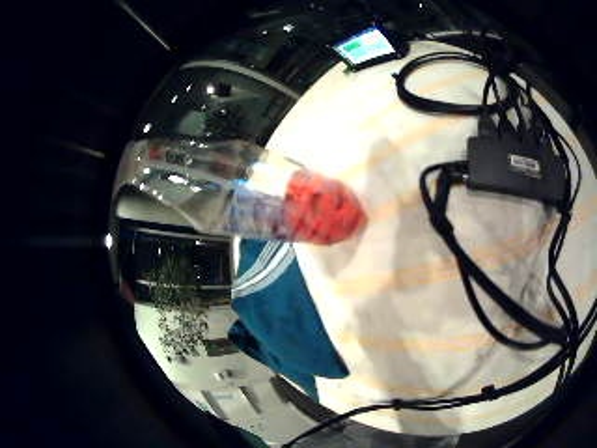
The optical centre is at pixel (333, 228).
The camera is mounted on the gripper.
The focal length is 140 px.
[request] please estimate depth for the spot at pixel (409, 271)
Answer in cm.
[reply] 11.1
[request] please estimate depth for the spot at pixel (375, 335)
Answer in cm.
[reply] 12.1
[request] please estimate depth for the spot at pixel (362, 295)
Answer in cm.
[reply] 14.0
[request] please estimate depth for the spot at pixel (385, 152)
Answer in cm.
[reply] 13.8
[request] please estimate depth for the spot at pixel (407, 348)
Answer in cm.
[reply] 9.5
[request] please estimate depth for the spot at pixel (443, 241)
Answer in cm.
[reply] 9.5
